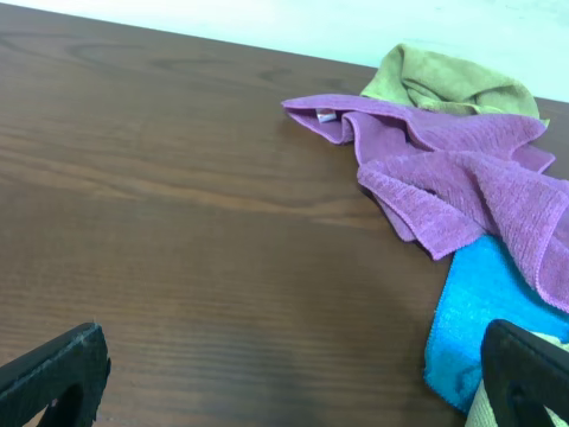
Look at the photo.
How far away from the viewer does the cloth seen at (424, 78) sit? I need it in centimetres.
48.0 cm.
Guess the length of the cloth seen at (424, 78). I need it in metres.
0.198 m.
